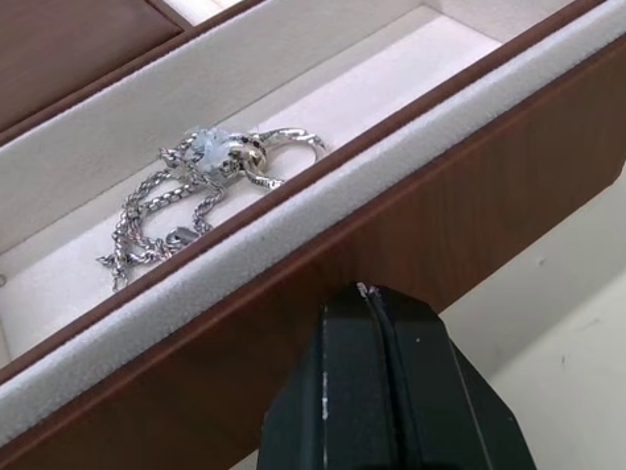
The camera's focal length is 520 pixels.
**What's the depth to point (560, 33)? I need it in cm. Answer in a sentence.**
I'd say 9.7 centimeters.

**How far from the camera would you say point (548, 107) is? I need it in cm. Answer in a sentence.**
I'd say 10.2 centimeters.

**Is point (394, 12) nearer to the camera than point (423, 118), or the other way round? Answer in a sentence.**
It's point (423, 118).

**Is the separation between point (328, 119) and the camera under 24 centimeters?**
yes

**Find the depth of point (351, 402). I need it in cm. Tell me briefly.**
Around 6.0 centimeters.

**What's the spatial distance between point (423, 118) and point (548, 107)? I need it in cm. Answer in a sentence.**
It comes to 3.0 centimeters.

